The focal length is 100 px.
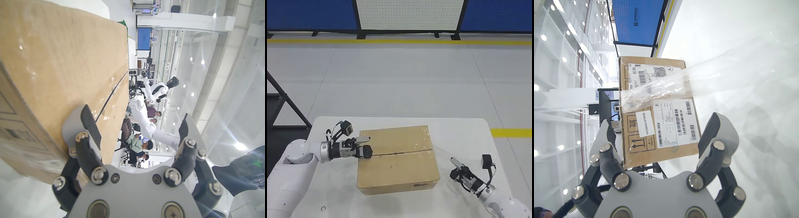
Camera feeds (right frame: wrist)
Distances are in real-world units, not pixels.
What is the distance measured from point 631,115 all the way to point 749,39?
0.693 feet

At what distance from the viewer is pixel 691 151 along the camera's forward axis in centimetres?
20.6

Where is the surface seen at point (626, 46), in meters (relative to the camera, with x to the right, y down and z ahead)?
(-0.957, -1.643, 2.505)

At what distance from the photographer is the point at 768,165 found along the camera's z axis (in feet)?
0.330

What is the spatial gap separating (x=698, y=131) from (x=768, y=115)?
0.131m

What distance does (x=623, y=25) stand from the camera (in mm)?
1952

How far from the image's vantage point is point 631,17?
183.0 centimetres

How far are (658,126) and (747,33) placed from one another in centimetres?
19.3

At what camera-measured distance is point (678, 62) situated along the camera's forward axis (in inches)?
9.66

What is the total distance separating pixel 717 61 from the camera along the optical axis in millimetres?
155

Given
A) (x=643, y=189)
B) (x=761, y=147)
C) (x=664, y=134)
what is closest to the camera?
(x=643, y=189)

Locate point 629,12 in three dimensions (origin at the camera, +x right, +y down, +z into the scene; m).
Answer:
(-0.625, -1.837, 1.728)

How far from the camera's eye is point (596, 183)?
0.070m

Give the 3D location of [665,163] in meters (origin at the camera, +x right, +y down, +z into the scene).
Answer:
(0.011, 0.295, 0.550)

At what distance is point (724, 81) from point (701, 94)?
2.31 inches

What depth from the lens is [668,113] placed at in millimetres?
211

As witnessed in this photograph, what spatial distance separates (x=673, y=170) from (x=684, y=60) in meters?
0.420

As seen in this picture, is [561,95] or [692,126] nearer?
[692,126]

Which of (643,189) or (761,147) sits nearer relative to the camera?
(643,189)

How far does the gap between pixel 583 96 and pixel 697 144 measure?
4.485 meters

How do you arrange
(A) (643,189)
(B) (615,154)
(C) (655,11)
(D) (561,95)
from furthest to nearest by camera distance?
1. (D) (561,95)
2. (C) (655,11)
3. (B) (615,154)
4. (A) (643,189)

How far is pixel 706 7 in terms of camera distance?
0.529 ft

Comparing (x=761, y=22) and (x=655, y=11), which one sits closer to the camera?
(x=761, y=22)
